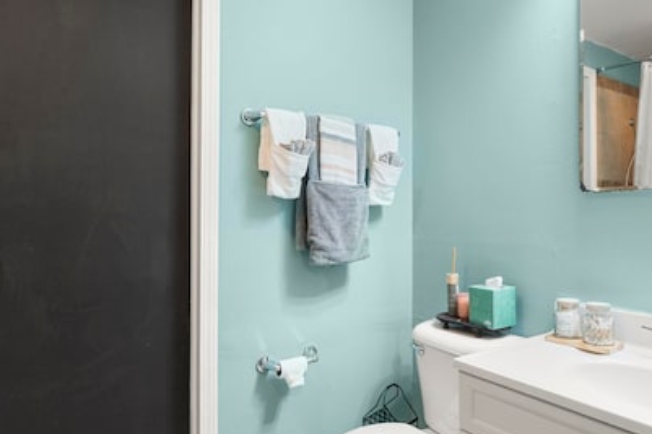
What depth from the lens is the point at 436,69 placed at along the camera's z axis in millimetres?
1858

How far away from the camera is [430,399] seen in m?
1.54

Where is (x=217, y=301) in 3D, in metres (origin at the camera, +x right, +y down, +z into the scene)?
(-0.35, 0.28, 1.54)

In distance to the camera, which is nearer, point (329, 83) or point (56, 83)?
point (56, 83)

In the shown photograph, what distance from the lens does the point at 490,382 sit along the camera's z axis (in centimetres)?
103

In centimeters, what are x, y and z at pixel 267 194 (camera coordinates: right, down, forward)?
(-20, -8, 162)

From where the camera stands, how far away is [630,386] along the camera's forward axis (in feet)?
3.41

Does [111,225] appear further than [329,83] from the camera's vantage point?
No

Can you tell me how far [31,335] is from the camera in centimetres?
137

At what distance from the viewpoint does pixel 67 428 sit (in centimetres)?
141

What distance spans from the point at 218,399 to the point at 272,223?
2.05 feet

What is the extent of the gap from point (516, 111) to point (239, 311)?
121 cm

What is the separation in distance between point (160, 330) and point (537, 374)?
1.17 m

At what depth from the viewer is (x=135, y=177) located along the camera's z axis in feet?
4.91

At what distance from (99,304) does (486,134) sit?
144 centimetres

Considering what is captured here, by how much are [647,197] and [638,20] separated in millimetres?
515

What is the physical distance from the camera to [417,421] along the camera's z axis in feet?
6.23

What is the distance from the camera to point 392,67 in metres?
1.93

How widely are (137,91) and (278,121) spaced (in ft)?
1.47

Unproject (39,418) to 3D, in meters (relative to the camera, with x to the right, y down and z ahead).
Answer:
(-0.81, 0.58, 1.38)

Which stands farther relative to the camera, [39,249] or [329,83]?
[329,83]
